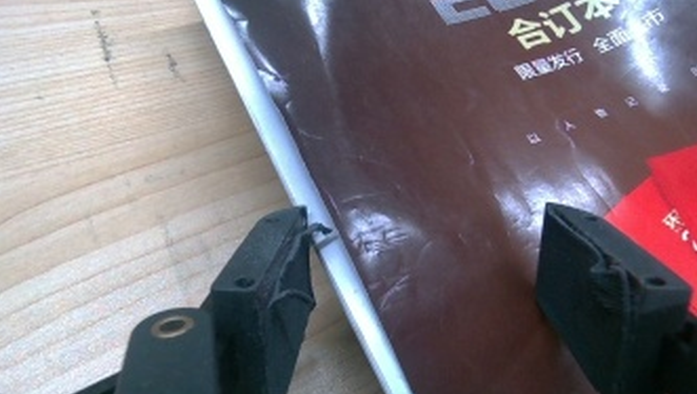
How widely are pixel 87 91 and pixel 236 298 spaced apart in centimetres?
13.5

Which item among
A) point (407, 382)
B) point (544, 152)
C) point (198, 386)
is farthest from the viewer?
point (544, 152)

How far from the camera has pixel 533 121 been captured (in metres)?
0.13

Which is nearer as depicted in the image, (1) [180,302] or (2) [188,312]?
(2) [188,312]

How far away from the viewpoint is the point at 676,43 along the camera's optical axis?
0.499 ft

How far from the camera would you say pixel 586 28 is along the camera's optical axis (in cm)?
15.6

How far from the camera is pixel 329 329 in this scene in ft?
0.43

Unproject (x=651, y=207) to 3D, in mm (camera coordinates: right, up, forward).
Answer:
(80, -3, 115)

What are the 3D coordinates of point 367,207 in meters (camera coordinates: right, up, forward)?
(0.005, -0.003, 0.108)

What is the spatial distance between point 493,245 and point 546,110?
0.173ft

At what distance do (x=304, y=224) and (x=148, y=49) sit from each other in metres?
0.12

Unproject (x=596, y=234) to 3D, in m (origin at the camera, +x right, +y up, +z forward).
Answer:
(0.045, -0.007, 0.080)

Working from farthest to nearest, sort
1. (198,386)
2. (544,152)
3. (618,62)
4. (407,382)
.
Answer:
(618,62) > (544,152) > (407,382) > (198,386)

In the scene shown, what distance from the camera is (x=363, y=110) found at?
0.424 ft

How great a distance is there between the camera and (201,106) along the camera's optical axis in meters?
0.17

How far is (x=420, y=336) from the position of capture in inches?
3.67

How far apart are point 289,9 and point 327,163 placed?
0.06 meters

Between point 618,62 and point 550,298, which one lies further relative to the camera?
point 618,62

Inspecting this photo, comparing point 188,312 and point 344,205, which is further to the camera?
point 344,205

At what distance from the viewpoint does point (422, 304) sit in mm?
96

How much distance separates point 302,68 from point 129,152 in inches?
2.69

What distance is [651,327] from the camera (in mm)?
65

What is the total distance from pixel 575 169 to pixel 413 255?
0.06 metres
